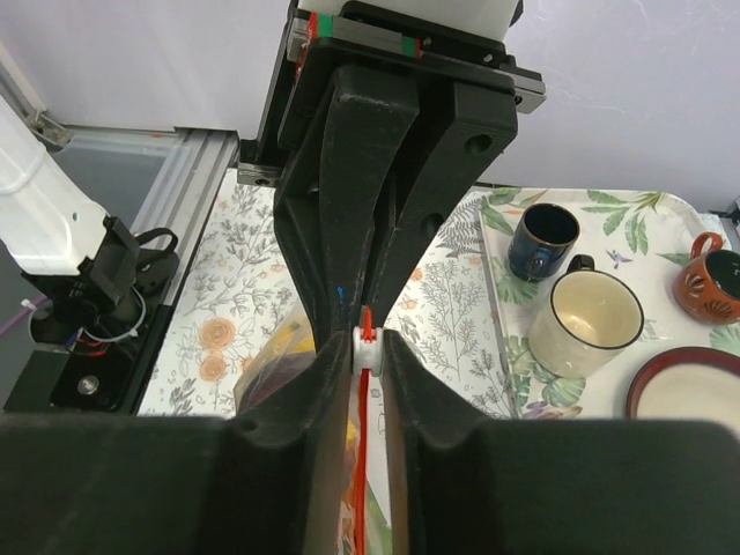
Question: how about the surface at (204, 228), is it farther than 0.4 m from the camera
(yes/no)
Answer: yes

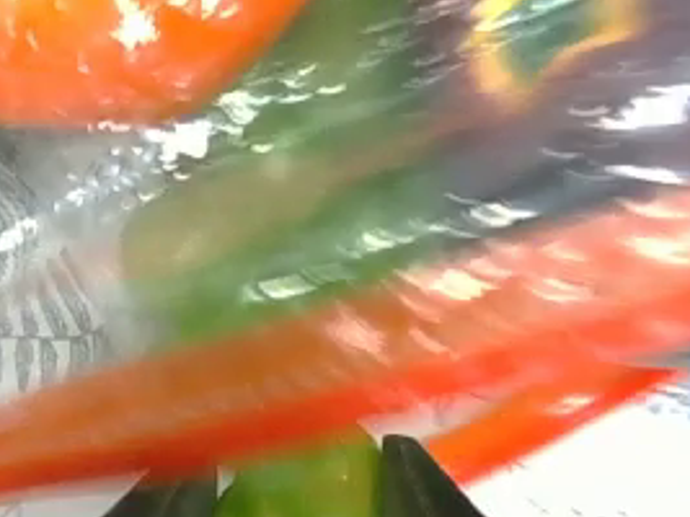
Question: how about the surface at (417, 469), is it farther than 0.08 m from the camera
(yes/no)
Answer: yes

